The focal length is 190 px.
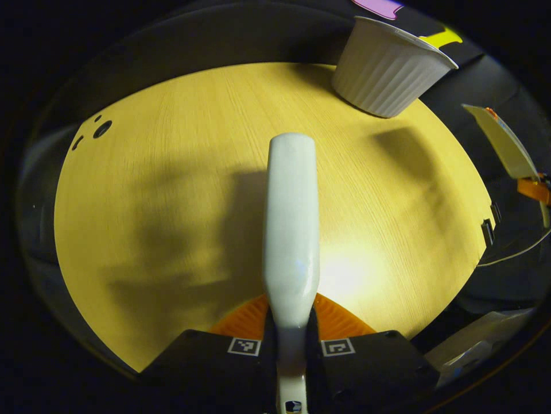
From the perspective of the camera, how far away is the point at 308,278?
9.1 centimetres

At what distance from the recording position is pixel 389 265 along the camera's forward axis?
20.4 centimetres

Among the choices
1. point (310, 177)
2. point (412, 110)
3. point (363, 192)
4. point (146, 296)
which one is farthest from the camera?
point (412, 110)

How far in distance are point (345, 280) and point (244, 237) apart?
13.3cm

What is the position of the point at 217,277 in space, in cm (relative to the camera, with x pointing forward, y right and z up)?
(18.0, -6.4, -8.6)

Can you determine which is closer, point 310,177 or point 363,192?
point 310,177

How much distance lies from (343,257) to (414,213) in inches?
5.87

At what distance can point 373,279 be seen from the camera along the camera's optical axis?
197 mm

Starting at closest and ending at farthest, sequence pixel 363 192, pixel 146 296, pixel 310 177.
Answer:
pixel 310 177
pixel 146 296
pixel 363 192

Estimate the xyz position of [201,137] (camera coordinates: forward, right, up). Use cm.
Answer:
(22.3, -10.3, 10.8)

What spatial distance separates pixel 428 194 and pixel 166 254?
0.41 m

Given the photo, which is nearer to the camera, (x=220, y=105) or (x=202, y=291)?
(x=202, y=291)

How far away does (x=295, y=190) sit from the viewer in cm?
10.8

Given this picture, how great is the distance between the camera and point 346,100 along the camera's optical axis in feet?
0.94

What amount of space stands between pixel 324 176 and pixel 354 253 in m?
0.12

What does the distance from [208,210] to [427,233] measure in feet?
1.07

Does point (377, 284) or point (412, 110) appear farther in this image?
point (412, 110)

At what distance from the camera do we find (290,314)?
0.289ft

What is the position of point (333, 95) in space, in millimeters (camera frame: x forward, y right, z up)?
(290, 110, 253)

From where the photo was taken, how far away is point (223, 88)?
0.26 metres

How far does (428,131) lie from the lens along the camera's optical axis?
0.974ft

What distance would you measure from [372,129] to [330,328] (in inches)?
13.25

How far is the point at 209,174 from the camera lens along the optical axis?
210mm
